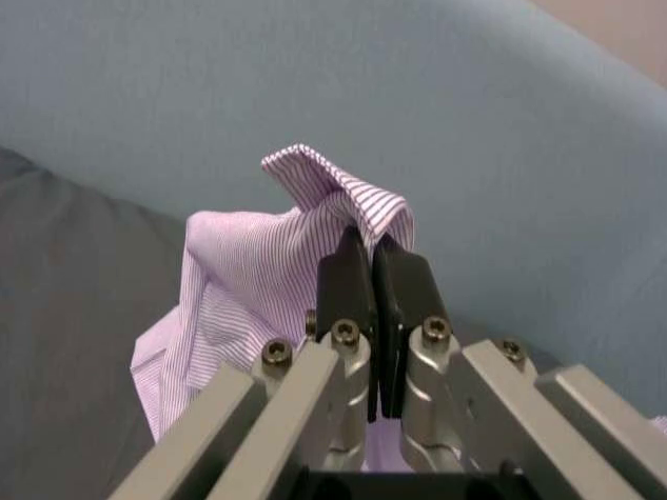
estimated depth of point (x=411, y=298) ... 4 inches.
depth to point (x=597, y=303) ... 24 inches.
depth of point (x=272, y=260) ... 6 inches.
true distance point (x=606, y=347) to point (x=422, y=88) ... 20 inches.
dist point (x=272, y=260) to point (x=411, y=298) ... 3 inches.
